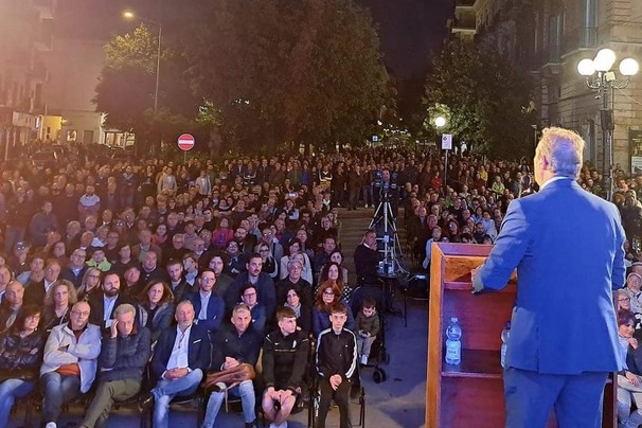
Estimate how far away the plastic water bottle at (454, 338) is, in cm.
326.4
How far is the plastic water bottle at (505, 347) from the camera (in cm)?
307.8
